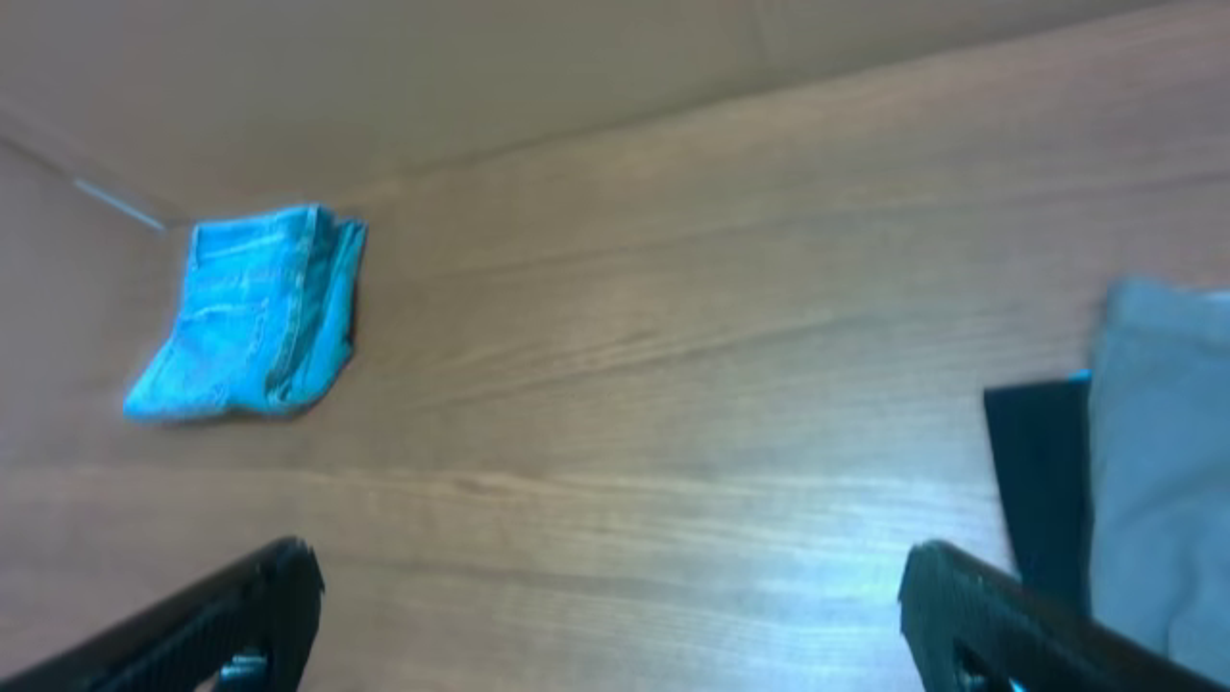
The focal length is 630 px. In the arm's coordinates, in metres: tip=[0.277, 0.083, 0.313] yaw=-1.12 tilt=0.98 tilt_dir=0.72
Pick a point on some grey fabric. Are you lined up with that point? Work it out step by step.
Grey fabric: at (1159, 395)
Where the gripper would land if lowered vertically: (812, 656)
Gap right in the image ≈ 0.196 m
Gap up in the image ≈ 0.121 m
Image right, in the arm's axes = (cos(yaw), sin(yaw)) = (cos(-1.12), sin(-1.12)) = (0.436, -0.900)
Image up, in the arm's axes = (-sin(yaw), cos(yaw)) = (0.900, 0.436)
Move = gap right × image right + gap up × image up = 0.196 × (0.436, -0.900) + 0.121 × (0.900, 0.436) = (0.194, -0.124) m
New position = tip + move = (0.277, 0.083) + (0.194, -0.124) = (0.471, -0.041) m
Length of the move = √(0.194² + (-0.124)²) = 0.230 m
Lined up (within 0.02 m)? 0.230 ≥ 0.02, so no
